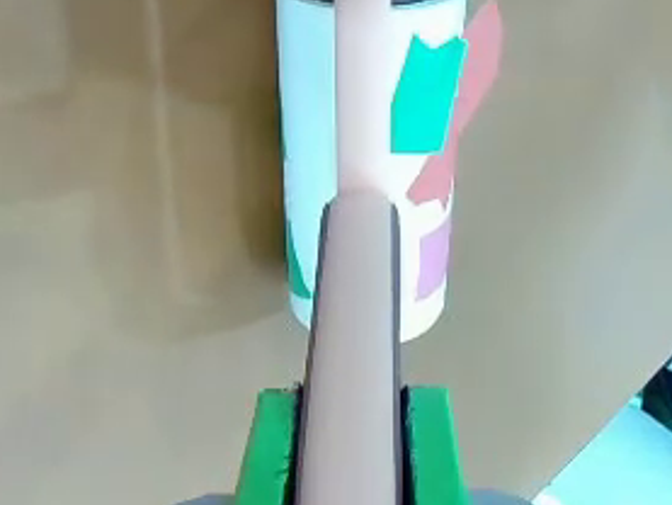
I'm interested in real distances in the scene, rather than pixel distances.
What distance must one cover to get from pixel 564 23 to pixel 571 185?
8.4cm

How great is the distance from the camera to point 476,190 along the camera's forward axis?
32.1 cm

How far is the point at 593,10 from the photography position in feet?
1.069

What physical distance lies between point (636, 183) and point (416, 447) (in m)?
0.332

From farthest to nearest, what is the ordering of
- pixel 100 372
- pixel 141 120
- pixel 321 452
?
pixel 100 372 > pixel 141 120 > pixel 321 452

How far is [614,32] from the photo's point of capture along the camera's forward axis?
1.131 ft

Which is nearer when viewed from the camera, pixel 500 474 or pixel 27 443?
pixel 27 443

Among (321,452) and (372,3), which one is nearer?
(321,452)

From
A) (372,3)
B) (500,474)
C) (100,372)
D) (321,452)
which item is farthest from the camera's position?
(500,474)

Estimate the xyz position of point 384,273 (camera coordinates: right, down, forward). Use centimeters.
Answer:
(0.9, 0.4, 16.1)

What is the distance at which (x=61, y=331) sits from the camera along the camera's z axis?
217mm

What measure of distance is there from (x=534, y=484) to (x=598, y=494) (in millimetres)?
241

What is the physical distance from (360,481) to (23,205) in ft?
0.365

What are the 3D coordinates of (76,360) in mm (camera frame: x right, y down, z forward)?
(-68, 29, 225)

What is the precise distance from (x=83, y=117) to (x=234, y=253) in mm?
68

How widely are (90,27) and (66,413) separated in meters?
0.105

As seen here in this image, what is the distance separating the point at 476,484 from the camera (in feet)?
1.458

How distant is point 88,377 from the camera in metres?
0.230

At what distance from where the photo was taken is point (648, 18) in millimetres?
362

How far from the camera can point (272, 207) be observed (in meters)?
0.250

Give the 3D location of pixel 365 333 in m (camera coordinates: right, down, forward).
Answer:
(0.005, 0.014, 0.147)

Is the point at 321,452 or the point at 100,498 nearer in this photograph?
the point at 321,452

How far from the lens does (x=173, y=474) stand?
0.273 metres
